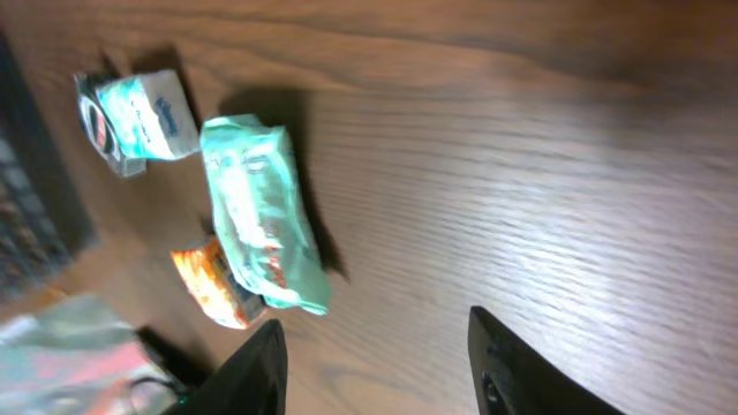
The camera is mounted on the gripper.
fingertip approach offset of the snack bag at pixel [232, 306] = 15 cm
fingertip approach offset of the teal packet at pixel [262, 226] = 10 cm
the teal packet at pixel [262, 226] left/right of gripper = left
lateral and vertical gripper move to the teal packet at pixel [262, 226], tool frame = 6 cm to the left and 2 cm down
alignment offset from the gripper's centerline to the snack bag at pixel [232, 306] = 10 cm to the left and 11 cm down
